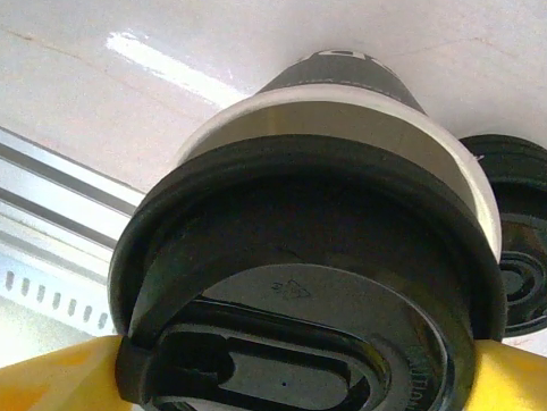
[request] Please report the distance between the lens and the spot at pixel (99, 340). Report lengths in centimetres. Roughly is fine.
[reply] Looks like 9 centimetres.
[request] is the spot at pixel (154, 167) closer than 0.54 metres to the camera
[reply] yes
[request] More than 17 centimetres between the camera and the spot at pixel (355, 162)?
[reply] no
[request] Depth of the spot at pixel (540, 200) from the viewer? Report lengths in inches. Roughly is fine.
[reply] The spot at pixel (540, 200) sits about 7 inches away.
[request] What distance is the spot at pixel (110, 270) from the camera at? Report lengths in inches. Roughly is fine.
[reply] 4 inches.
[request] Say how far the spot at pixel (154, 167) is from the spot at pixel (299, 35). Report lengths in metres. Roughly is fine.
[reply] It's about 0.10 metres.
